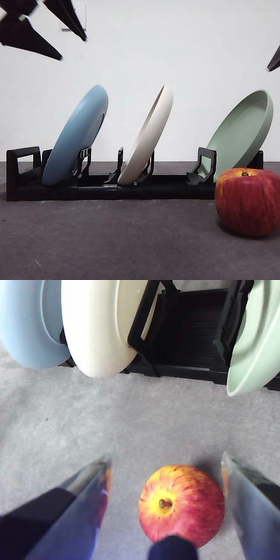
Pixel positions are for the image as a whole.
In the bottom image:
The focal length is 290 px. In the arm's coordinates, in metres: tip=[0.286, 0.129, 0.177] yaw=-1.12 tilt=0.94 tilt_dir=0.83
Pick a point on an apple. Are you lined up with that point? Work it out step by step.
Apple: at (182, 505)
Spot straight below the gripper: (249, 508)
Gap right in the image ≈ -0.040 m
Gap up in the image ≈ -0.004 m
Image right, in the arm's axes = (cos(yaw), sin(yaw)) = (cos(-1.12), sin(-1.12)) = (0.436, -0.900)
Image up, in the arm's axes = (-sin(yaw), cos(yaw)) = (0.900, 0.436)
Move = gap right × image right + gap up × image up = -0.040 × (0.436, -0.900) + (-0.004) × (0.900, 0.436) = (-0.021, 0.034) m
New position = tip + move = (0.286, 0.129) + (-0.021, 0.034) = (0.265, 0.163) m
Distance to move = √((-0.021)² + 0.034²) = 0.040 m
Lined up (within 0.02 m)? 0.040 ≥ 0.02, so no
